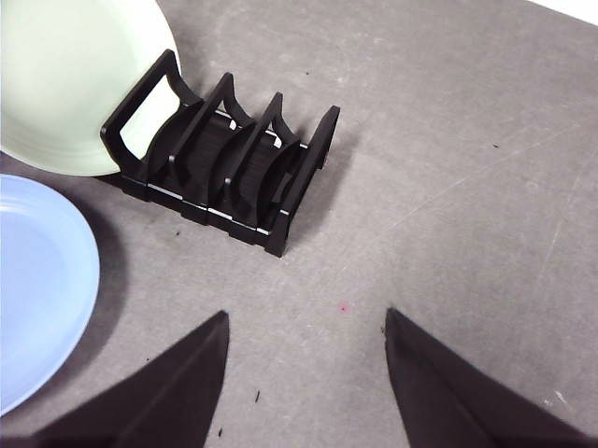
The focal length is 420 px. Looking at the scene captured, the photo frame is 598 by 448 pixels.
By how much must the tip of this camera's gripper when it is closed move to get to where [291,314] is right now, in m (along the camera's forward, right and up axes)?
(0.228, -0.014, -0.047)

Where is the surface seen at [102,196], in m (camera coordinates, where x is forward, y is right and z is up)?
(0.379, -0.183, 0.024)

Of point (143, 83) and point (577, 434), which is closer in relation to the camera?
point (577, 434)

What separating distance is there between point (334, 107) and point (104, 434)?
0.327 m

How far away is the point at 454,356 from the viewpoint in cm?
9.2

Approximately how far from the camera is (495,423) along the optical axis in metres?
0.068

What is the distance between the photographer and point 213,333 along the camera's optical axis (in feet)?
0.340

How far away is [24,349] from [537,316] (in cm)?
41.8

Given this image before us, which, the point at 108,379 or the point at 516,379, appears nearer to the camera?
the point at 108,379

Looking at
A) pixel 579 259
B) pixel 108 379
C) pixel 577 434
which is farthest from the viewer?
pixel 579 259

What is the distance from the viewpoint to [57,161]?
32.9 centimetres

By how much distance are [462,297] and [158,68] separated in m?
0.330

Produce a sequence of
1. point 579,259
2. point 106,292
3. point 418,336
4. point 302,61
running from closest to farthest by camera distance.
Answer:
point 418,336 < point 106,292 < point 579,259 < point 302,61

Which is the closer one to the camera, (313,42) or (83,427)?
(83,427)

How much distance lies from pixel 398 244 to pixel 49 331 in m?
0.296

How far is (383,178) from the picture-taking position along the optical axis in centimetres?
42.7

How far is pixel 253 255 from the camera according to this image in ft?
1.217

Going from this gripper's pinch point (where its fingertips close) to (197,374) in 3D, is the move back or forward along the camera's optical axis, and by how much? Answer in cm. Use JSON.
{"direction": "back", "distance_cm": 2.9}

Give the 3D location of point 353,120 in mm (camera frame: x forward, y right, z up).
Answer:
(457, 51, 111)

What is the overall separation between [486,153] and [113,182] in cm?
37.8

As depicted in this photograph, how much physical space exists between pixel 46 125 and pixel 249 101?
0.193 meters

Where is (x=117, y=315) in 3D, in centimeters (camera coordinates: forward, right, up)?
(33.4, -14.9, -7.4)

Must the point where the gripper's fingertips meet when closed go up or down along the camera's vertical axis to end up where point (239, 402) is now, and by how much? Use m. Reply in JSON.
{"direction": "down", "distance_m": 0.105}

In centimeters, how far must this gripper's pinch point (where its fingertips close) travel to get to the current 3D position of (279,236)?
21.8

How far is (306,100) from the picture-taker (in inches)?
18.16

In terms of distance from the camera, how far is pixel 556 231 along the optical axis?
42.3cm

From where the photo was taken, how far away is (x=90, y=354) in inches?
12.55
